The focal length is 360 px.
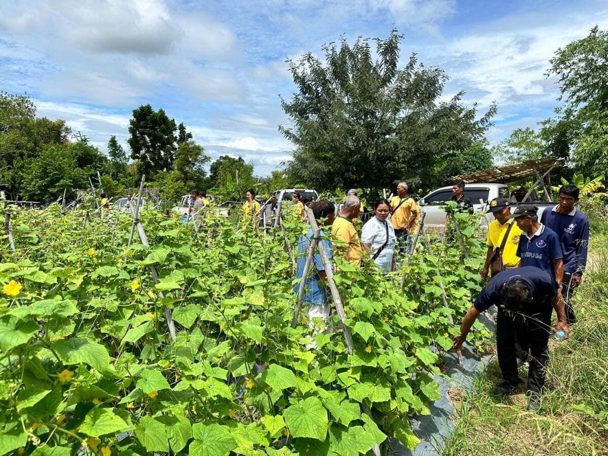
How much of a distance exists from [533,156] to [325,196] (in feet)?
47.0

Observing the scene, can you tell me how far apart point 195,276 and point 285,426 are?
1098 mm

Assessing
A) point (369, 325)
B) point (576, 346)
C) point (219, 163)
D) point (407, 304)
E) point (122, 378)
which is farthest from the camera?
point (219, 163)

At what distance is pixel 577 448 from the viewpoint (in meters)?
2.17

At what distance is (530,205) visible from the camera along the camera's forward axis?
3.11 m

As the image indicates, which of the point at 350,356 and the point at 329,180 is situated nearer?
the point at 350,356

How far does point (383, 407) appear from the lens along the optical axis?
205 centimetres

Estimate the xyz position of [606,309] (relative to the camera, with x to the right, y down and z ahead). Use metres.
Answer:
(2.62, 0.70, 3.16)

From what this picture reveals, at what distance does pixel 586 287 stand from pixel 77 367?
484cm

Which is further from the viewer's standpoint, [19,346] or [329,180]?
[329,180]

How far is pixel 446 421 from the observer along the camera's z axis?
2.57 meters

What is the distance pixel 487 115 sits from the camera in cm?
1455

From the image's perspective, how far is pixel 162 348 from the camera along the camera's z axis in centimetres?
215

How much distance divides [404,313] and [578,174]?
1692 cm

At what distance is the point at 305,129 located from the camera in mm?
14391

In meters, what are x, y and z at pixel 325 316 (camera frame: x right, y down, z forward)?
(0.16, 0.67, 2.74)

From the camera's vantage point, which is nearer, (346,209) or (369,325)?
(369,325)

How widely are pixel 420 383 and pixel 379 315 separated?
0.59 metres

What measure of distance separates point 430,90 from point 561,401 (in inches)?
537

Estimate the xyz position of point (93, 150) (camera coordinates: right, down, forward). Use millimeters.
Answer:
(-18515, -6795, 32094)

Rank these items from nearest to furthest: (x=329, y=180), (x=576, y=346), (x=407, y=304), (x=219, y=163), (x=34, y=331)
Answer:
(x=34, y=331)
(x=407, y=304)
(x=576, y=346)
(x=329, y=180)
(x=219, y=163)

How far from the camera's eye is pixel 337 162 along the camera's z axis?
13328mm

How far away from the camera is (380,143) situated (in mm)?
12734
